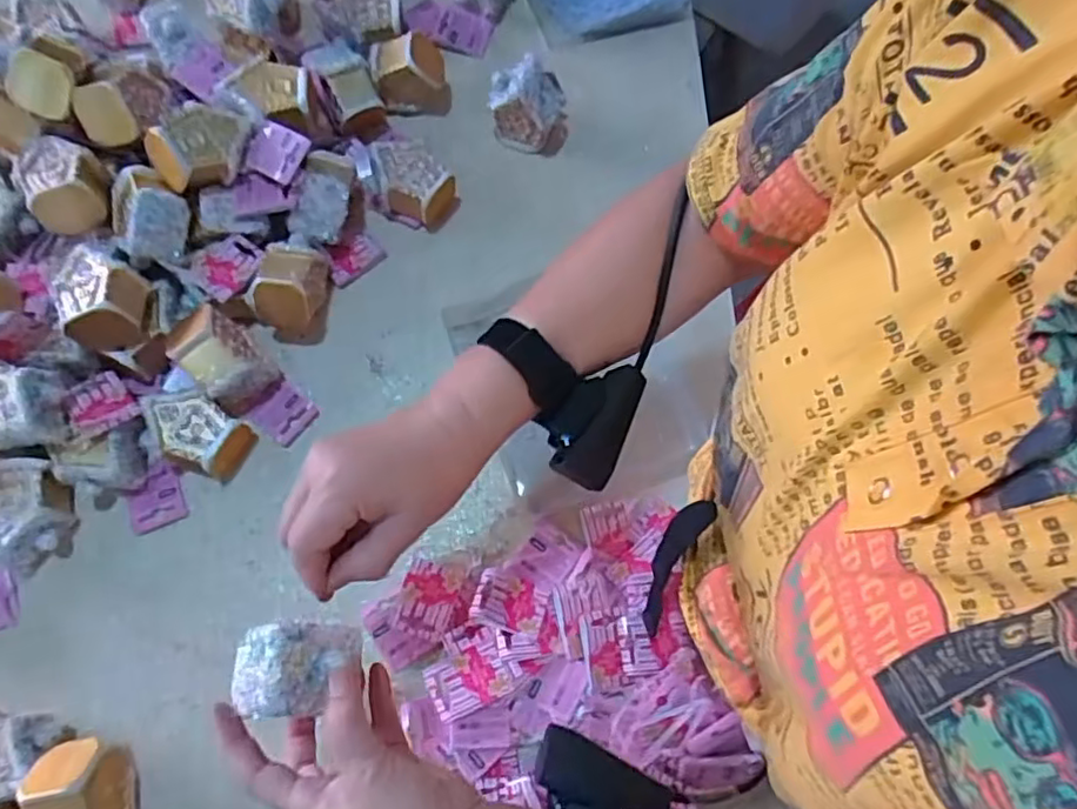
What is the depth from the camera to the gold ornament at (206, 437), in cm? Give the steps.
Edges: (141, 400), (242, 467)
Real size across the line of sight ≈ 10.5 cm
Size in pixels = √((242 − 141)² + (467 − 400)²) = 121 px
Focal length ≈ 720 px
Distance = focal length × real size / size in pixels = 720 × 10.5 / 121 = 62.5 cm
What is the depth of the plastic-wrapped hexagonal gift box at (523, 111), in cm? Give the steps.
Edges: (530, 53), (530, 154)
Real size across the line of sight ≈ 10.2 cm
Size in pixels = 154 − 53 = 101 px
Distance = focal length × real size / size in pixels = 720 × 10.2 / 101 = 72.7 cm
